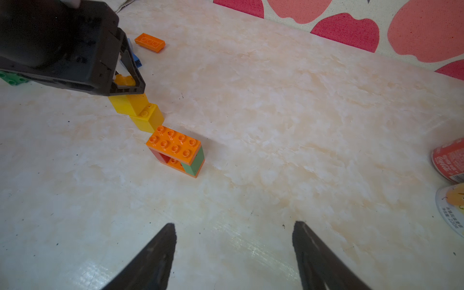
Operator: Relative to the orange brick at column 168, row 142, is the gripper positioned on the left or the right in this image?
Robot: right
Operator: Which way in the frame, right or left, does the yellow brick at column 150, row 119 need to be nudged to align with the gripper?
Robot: right
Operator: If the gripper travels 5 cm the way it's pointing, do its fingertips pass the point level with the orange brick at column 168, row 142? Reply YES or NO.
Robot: NO
